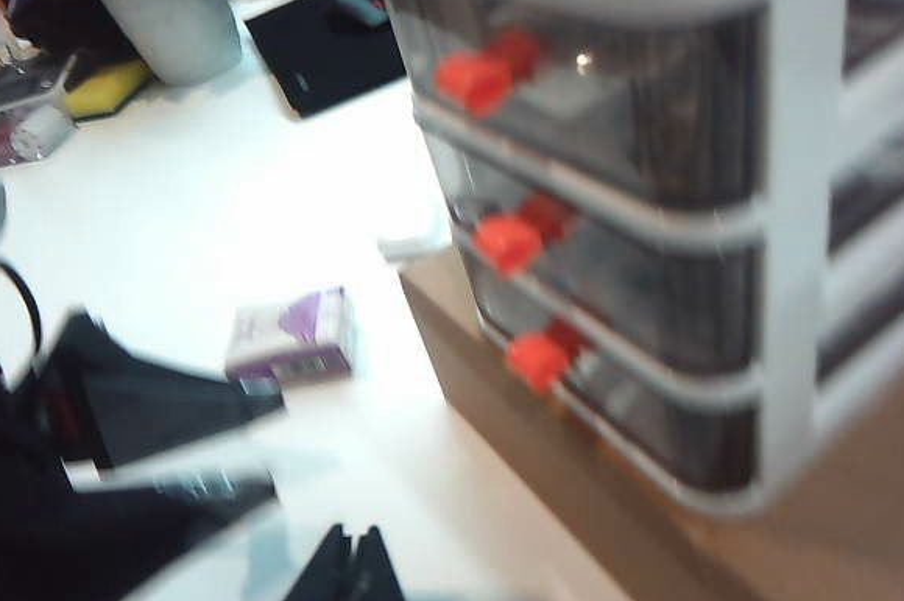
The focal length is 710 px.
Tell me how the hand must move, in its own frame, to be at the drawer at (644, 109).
right 5.3 centimeters, then up 3.5 centimeters, then forward 8.3 centimeters
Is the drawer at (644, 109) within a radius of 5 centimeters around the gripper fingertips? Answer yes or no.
no
